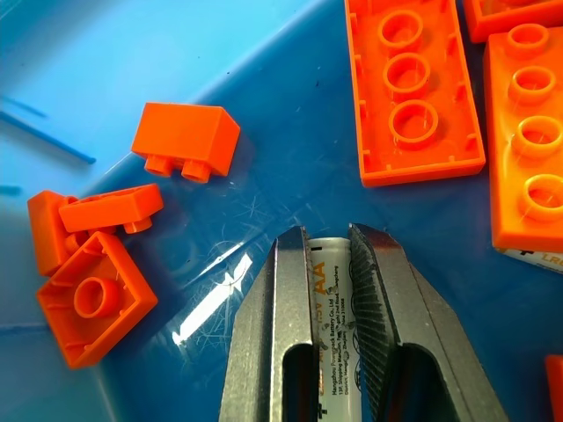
<question>hey which is further back, point (186, 116) or the AA battery @ (330, 291)
Use a full sentence.</question>
<answer>Checking point (186, 116) against the AA battery @ (330, 291), the farther from the camera turns out to be point (186, 116).</answer>
<question>Give the 3D distance separating the AA battery @ (330, 291) and point (332, 302). Use a full sentence.</question>
<answer>The real-world distance between the AA battery @ (330, 291) and point (332, 302) is approximately 0.1 inches.</answer>
<question>Guess how far point (310, 61) is from the lens. Use a full sentence.</question>
<answer>Point (310, 61) appears at a camera distance of 4.7 inches.</answer>
